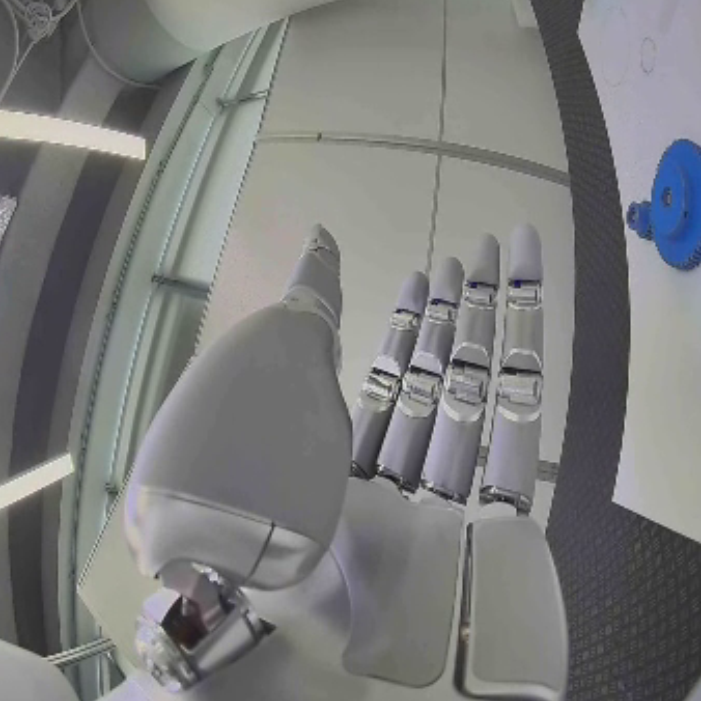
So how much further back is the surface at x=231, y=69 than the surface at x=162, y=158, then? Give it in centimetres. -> approximately 29.3 cm
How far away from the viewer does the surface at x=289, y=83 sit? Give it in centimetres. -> approximately 125.7 cm
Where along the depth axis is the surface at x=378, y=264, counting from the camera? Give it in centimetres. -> approximately 101.3 cm
